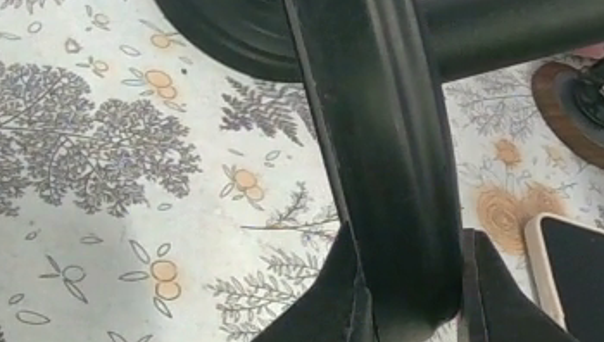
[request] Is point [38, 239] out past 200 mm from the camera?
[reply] Yes
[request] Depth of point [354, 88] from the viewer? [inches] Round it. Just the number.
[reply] 4
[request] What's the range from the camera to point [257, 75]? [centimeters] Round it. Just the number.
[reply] 37
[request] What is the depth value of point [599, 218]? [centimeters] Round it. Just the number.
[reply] 44
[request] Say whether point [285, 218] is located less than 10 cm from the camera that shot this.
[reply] No
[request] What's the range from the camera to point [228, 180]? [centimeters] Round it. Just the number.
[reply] 33
